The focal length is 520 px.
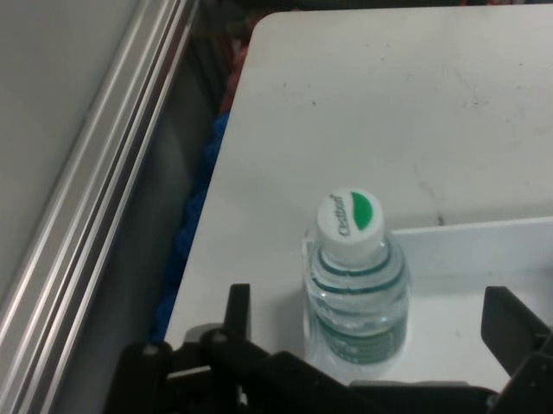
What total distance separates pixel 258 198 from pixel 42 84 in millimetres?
289

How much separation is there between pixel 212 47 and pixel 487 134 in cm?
53.8

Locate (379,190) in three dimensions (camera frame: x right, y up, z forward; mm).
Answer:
(93, 15, 473)

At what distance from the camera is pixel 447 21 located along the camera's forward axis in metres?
0.568

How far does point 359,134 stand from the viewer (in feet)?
1.679

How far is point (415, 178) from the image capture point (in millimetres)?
472

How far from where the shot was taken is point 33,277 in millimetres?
559

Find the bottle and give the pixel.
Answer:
(354, 285)

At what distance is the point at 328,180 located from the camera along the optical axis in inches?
19.29

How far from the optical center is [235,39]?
95.2 centimetres

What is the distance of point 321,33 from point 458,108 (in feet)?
0.618

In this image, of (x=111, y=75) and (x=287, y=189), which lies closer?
(x=287, y=189)

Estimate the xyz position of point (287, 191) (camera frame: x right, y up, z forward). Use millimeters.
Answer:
(10, 15, 494)

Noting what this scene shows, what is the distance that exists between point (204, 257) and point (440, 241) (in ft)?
0.692

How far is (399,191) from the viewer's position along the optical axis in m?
0.468

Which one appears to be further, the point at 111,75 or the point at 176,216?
the point at 176,216

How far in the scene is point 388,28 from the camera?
1.908ft

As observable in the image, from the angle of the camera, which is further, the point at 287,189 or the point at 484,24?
the point at 484,24
